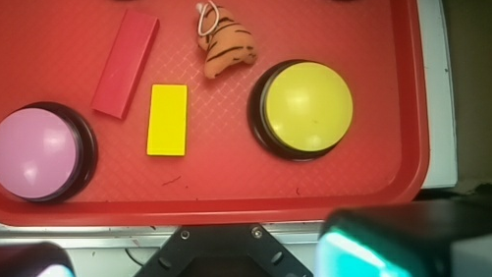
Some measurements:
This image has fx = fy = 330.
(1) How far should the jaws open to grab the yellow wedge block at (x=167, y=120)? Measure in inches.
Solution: 1.2 inches
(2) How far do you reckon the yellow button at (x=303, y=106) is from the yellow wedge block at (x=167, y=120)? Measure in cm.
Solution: 10.7 centimetres
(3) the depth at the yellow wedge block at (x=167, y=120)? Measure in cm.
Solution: 26.1 centimetres
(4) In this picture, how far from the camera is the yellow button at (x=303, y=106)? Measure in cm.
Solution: 24.6 centimetres
